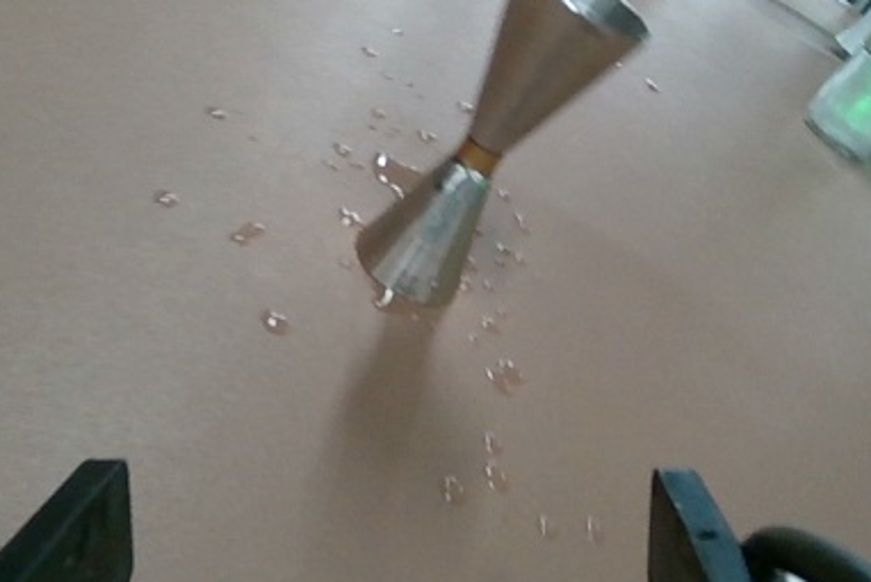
tool tip to the jigger seen at <486, 133>: 0.144 metres.
